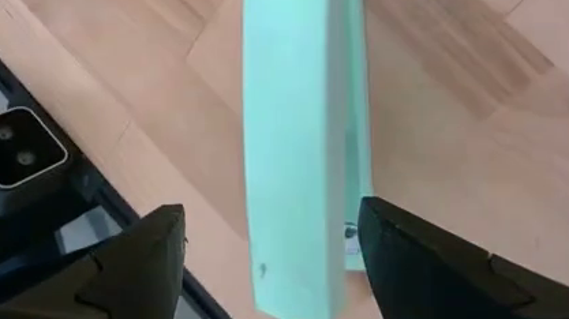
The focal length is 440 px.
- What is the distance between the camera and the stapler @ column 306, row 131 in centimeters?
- 13.2 cm
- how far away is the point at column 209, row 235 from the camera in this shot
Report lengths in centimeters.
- 22.1 cm
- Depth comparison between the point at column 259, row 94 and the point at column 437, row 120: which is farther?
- the point at column 437, row 120
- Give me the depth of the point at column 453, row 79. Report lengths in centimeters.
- 15.5 cm
